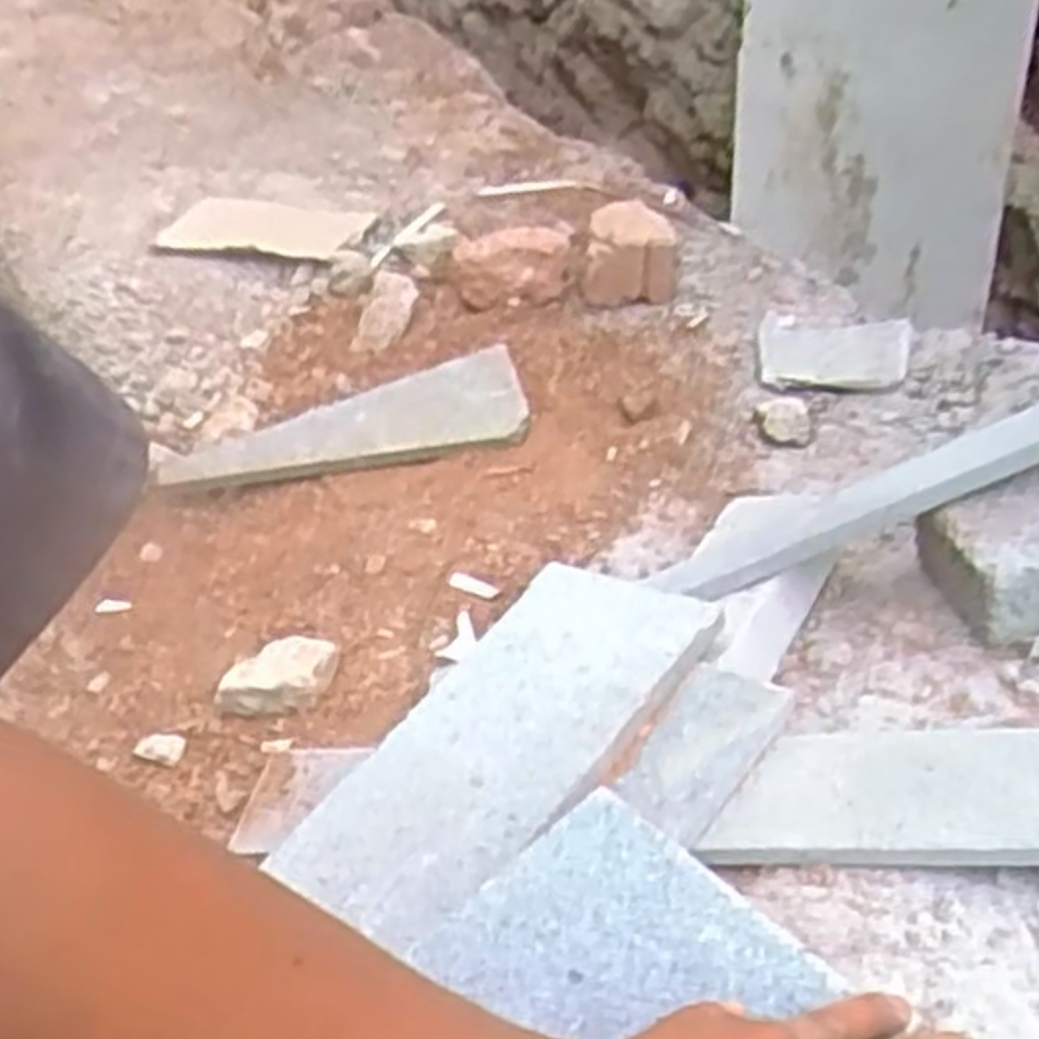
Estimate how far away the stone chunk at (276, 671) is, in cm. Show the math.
Edge pixels: (214, 694), (338, 662)
True size ≈ 8.2 cm
Size in pixels = √((338 - 214)² + (694 - 662)²) = 128 px
Focal length ≈ 1240 px
Depth = focal length · true size / size in pixels = 1240 · 8.2 / 128 = 79.4 cm
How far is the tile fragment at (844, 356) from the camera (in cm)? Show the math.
Edge pixels: (756, 348), (909, 356)
True size ≈ 12.5 cm
Size in pixels = √((909 - 756)² + (356 - 348)²) = 153 px
Depth = focal length · true size / size in pixels = 1240 · 12.5 / 153 = 101.3 cm
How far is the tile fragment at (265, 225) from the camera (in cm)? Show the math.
Edge pixels: (171, 223), (364, 234)
True size ≈ 19.8 cm
Size in pixels = √((364 - 171)² + (234 - 223)²) = 193 px
Depth = focal length · true size / size in pixels = 1240 · 19.8 / 193 = 127.2 cm
